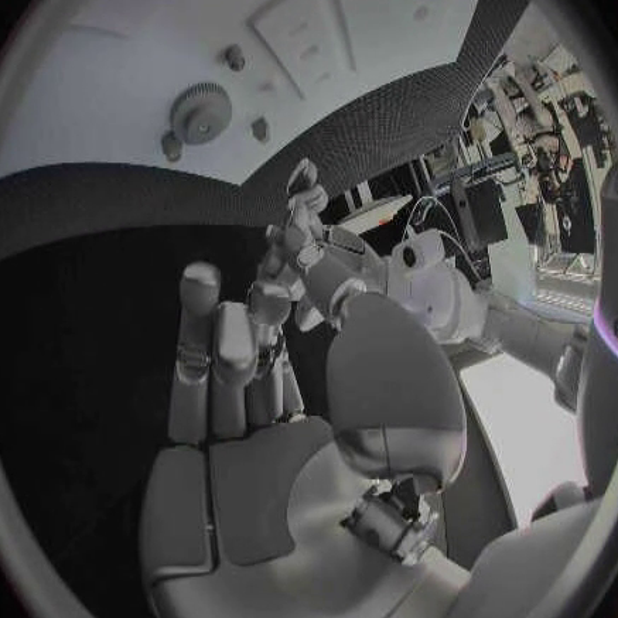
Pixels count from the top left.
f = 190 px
> How far from the camera would you say point (159, 184) is?
A) 21.9in
B) 7.1in
C) 38.3in
D) 12.5in
B) 7.1in
> How far from the camera would you say point (366, 193) is?
A) 18.6in
B) 73.8in
C) 29.4in
D) 46.6in
D) 46.6in
> How far from the camera would you say point (266, 152) is?
A) 9.7in
B) 17.1in
C) 5.5in
A) 9.7in
> How far from the camera would you say point (212, 135) is?
A) 10.5in
B) 5.7in
B) 5.7in
> How far from the camera would you say point (173, 185) is?
A) 8.0in
B) 16.4in
A) 8.0in
> How far from the camera would you say point (283, 147) is?
A) 6.4in
B) 10.2in
B) 10.2in
> Where along the depth axis is point (161, 149), counting from the camera?
A) 9.7in
B) 2.9in
C) 5.4in
D) 1.6in
C) 5.4in
> What's the 3D distance point (283, 147) to point (266, 152)?
A) 1.2in
B) 0.6in
A) 1.2in
